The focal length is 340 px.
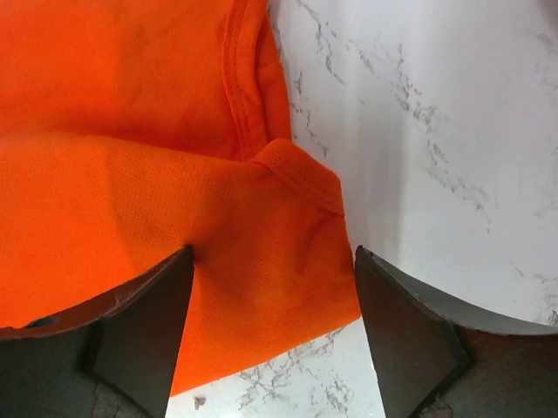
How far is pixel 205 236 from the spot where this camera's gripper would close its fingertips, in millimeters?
31

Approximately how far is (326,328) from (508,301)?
8.9 cm

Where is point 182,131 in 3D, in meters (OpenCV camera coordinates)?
(-0.045, -0.037, 0.161)

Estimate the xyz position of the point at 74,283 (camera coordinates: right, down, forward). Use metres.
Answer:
(-0.098, 0.036, 0.164)

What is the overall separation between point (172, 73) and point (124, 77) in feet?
0.078

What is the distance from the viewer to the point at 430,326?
0.077m

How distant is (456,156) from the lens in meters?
0.155

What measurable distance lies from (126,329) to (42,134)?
127 millimetres

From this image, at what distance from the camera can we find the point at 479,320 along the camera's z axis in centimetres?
7.3

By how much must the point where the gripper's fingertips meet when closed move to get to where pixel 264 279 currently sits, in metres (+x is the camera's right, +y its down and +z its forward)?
(-0.004, 0.010, 0.005)

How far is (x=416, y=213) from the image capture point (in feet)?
0.531

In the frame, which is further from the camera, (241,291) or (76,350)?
(241,291)

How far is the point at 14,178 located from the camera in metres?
0.156

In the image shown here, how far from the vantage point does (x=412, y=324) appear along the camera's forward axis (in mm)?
87

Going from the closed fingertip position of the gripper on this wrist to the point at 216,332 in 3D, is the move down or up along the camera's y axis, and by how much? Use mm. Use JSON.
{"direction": "down", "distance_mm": 36}

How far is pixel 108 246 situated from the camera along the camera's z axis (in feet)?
0.515

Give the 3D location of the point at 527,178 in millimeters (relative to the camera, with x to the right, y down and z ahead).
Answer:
(113, -14, 152)

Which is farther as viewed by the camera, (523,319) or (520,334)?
(523,319)

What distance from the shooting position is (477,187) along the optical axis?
0.156m

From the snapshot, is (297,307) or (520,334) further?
(297,307)

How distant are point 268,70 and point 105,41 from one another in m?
0.079

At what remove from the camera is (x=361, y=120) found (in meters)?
0.158

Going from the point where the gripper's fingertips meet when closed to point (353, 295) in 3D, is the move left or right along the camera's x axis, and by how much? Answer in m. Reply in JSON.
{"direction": "right", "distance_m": 0.037}

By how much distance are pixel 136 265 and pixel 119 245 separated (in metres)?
0.012
